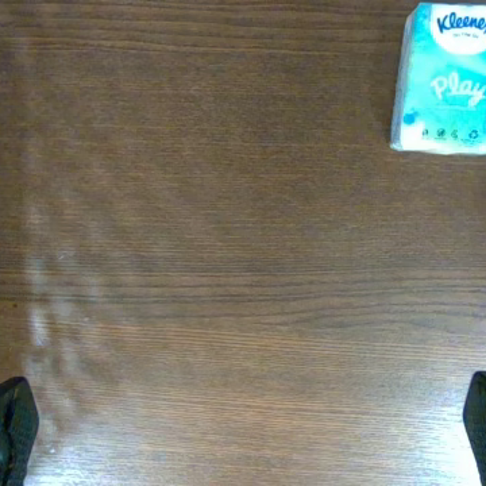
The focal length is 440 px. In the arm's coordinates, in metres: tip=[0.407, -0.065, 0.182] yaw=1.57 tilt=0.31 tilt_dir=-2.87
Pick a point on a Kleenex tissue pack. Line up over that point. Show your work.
Kleenex tissue pack: pixel (461, 35)
Where the gripper would land: (278, 249)
Offset right in the image: about 0.095 m
Offset up in the image: about 0.121 m
Image right, in the arm's axes = (cos(yaw), sin(yaw)) = (cos(1.57), sin(1.57)) = (0.001, 1.000)
Image up, in the arm's axes = (-sin(yaw), cos(yaw)) = (-1.000, 0.001)
Move = offset right * image right + offset up * image up = 0.095 * (0.001, 1.000) + 0.121 * (-1.000, 0.001) = (-0.121, 0.095) m
Target = tip + move = (0.407, -0.065) + (-0.121, 0.095) = (0.286, 0.030) m
Distance to move = sqrt((-0.121)^2 + 0.095^2) = 0.154 m
Lined up to begin with (within 0.02 m)? 0.154 >= 0.02, so no
